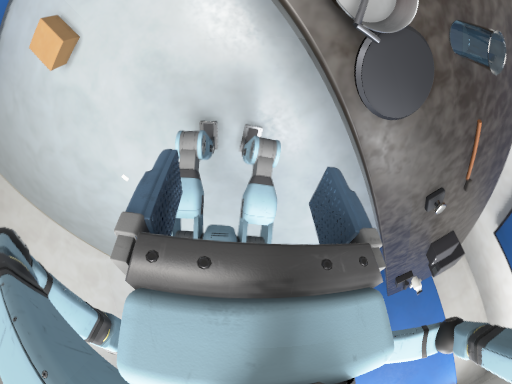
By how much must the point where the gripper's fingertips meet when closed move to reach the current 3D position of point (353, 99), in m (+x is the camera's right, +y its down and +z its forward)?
(0.167, -0.147, 0.151)

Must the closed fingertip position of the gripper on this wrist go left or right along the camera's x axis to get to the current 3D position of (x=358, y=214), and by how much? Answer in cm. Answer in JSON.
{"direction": "right", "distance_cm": 5.8}

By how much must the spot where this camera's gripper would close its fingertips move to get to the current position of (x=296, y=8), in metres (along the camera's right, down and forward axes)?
(0.057, -0.238, 0.051)

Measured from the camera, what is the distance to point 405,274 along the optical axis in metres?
1.14

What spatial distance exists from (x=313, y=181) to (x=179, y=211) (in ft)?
4.19

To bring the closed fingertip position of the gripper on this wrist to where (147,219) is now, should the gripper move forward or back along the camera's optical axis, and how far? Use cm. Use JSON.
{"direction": "back", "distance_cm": 5.7}

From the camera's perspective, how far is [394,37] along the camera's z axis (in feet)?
0.61

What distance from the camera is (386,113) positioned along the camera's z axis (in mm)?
284

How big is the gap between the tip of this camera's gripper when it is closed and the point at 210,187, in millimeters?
1630

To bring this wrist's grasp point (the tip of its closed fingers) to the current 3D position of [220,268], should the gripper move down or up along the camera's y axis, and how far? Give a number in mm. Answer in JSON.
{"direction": "down", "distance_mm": 33}

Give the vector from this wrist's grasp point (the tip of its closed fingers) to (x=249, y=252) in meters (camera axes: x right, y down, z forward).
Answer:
(0.001, 0.029, -0.066)

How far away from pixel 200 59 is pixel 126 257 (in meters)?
1.24

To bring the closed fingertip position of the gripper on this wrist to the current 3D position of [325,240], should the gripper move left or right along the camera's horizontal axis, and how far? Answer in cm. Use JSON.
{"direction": "right", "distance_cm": 4.7}

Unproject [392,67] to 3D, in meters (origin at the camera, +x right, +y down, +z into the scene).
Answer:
(0.220, -0.201, 0.222)

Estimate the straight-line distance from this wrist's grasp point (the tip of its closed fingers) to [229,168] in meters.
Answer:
1.47

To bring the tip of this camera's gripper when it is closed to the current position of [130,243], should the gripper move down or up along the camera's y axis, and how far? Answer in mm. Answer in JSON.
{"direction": "down", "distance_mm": 28}

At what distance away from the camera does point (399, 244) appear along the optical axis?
717mm

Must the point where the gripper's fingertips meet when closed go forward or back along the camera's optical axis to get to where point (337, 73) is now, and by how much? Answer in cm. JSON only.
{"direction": "forward", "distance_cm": 12.0}

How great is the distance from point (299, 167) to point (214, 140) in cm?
71.8

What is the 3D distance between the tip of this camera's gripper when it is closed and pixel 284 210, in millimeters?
1890
